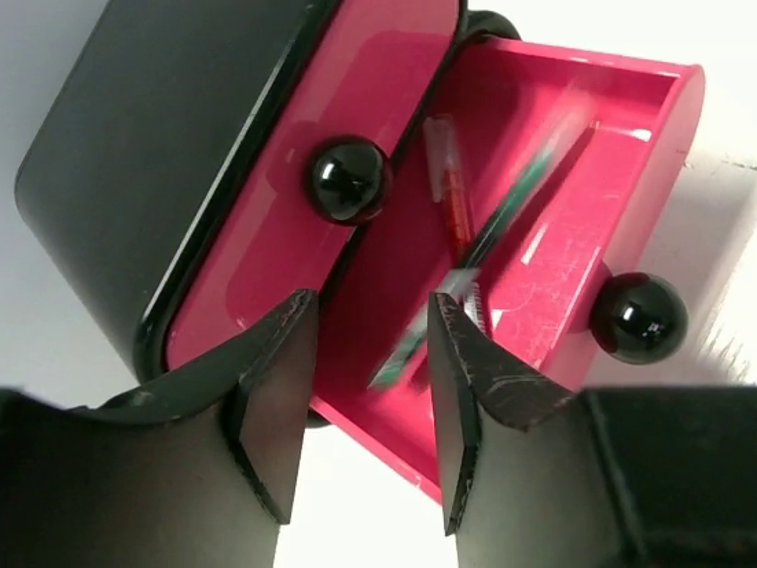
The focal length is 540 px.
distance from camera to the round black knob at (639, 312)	170 millimetres
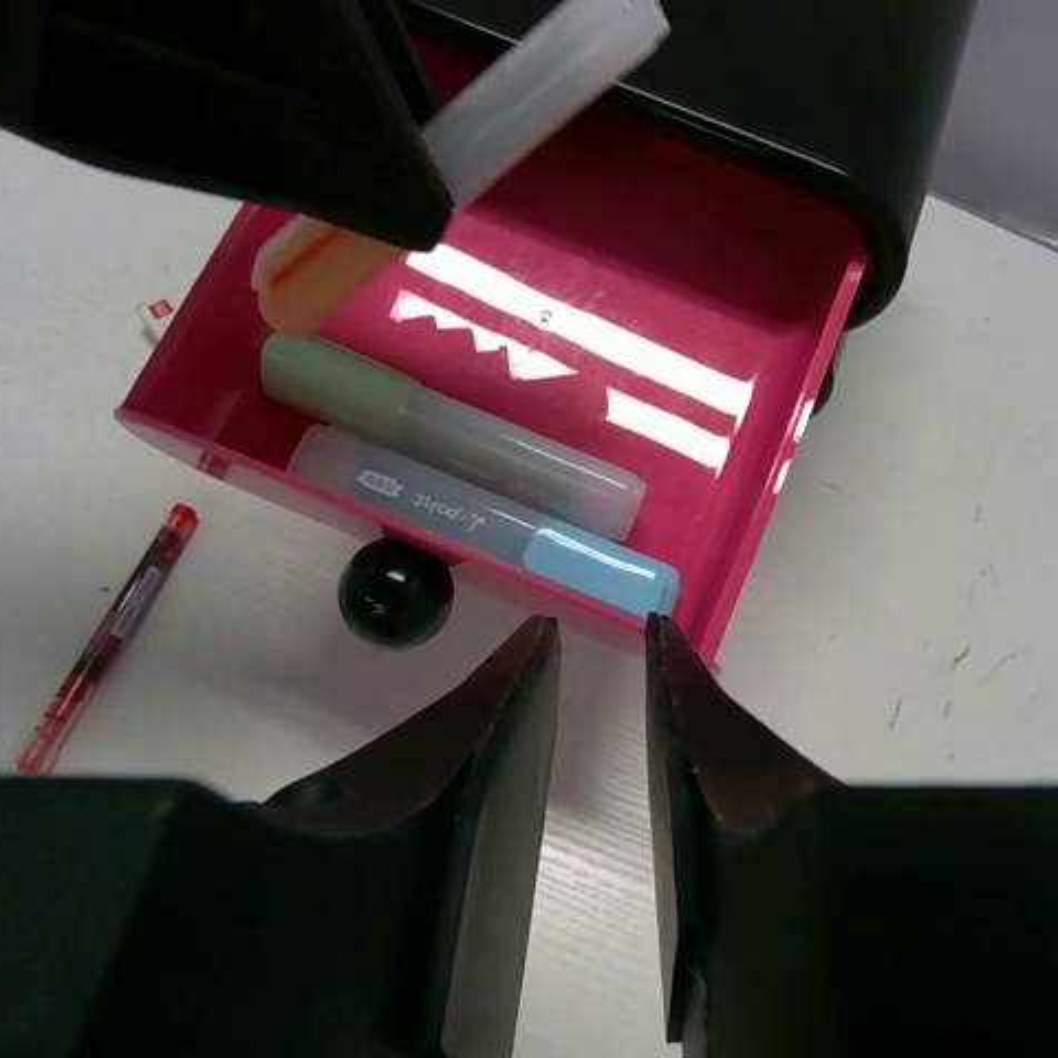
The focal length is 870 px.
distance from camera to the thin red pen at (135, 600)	329 millimetres
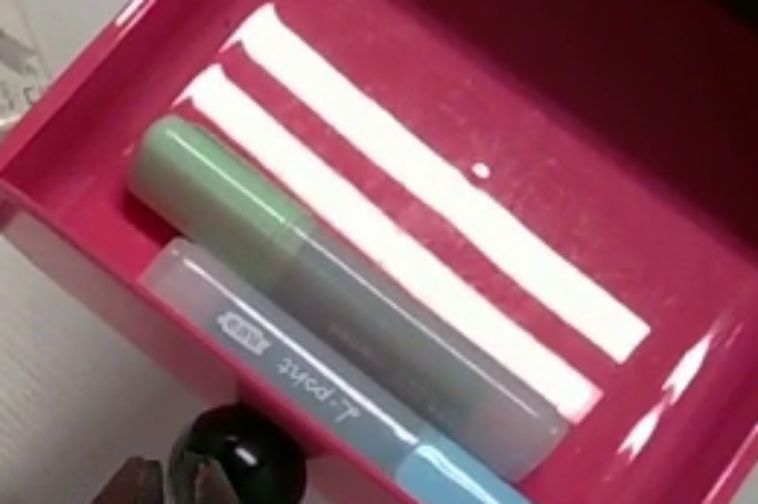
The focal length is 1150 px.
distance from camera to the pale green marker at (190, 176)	265 millimetres
